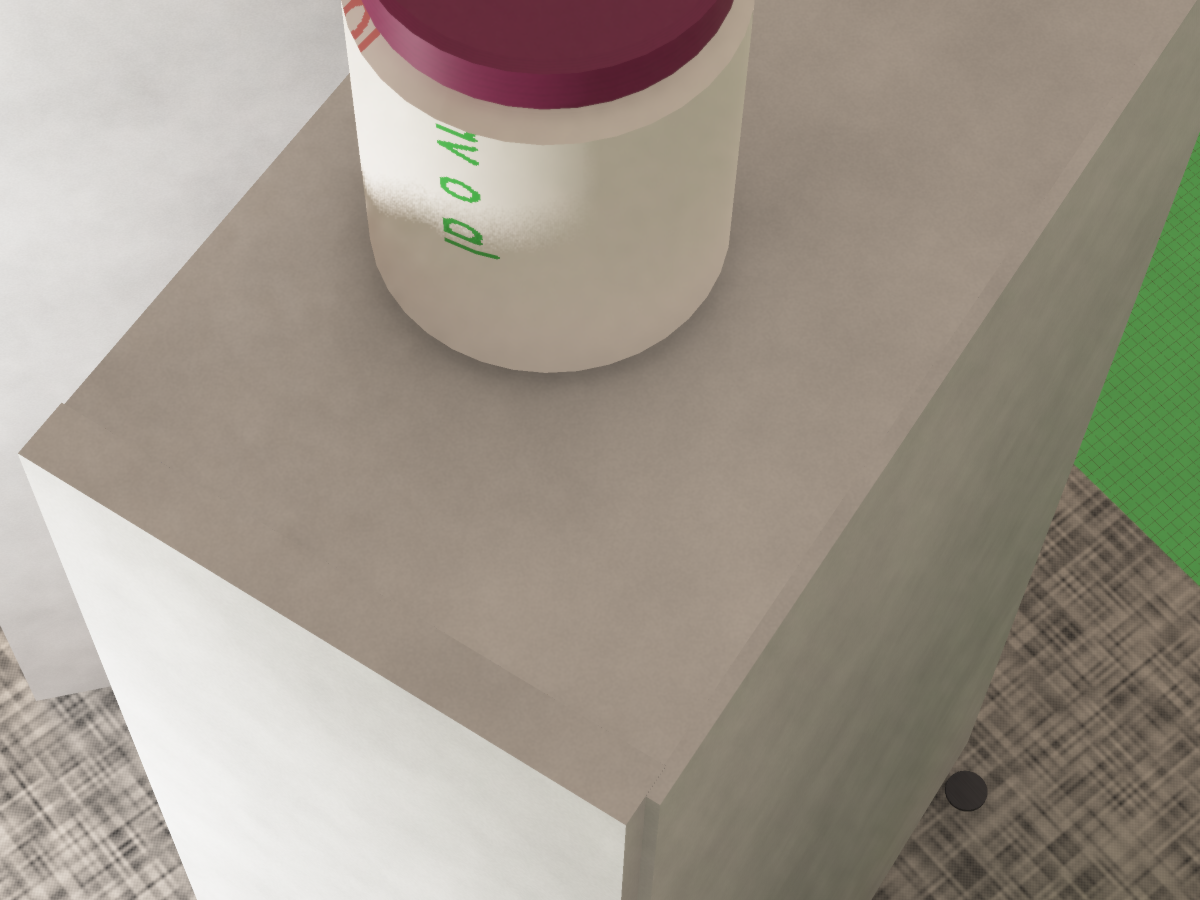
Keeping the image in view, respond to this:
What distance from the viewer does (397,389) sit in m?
0.564

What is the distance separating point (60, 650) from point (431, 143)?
73.2 cm

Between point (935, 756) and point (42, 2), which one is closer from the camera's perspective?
point (42, 2)

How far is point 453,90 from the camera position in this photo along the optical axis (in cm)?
48.3

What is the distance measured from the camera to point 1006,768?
1210 millimetres

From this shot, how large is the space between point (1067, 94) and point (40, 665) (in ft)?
2.350

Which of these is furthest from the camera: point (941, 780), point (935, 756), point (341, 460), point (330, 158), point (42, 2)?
point (941, 780)

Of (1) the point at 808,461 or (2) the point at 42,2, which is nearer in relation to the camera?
(1) the point at 808,461

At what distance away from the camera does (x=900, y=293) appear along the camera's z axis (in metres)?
0.578

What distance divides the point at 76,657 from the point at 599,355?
686mm

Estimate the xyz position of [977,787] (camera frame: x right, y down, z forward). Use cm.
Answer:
(18.2, 16.3, 120.3)

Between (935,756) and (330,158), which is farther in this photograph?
(935,756)

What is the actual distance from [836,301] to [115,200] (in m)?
0.379

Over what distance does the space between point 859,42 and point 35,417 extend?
483mm

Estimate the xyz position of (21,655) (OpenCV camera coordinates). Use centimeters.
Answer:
(-27.2, 9.6, 117.0)

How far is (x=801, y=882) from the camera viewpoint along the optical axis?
33.50 inches

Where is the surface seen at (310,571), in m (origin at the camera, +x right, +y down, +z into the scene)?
(-0.063, 0.026, 0.542)

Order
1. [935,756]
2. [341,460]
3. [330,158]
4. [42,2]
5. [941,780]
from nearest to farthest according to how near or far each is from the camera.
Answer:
1. [341,460]
2. [330,158]
3. [42,2]
4. [935,756]
5. [941,780]

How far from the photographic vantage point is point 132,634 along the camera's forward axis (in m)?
0.617

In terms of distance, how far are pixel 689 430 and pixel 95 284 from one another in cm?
41.8

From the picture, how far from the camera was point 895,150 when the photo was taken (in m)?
0.598

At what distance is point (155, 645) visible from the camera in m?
0.613

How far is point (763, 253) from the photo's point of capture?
583 mm
